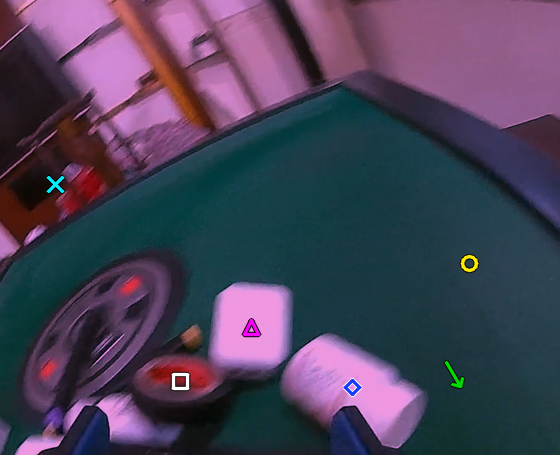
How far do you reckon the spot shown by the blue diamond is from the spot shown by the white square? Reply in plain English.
About 9.3 cm, straight-line.
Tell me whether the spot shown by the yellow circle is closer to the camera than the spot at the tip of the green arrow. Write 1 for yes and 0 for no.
0
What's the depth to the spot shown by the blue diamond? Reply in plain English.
That's 14.7 cm.
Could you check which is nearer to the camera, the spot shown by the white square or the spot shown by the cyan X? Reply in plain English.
The spot shown by the white square, it seems.
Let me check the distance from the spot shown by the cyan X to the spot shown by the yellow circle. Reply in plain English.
Estimated: 250.3 cm.
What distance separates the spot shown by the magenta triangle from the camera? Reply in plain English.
It's 19.8 cm away.
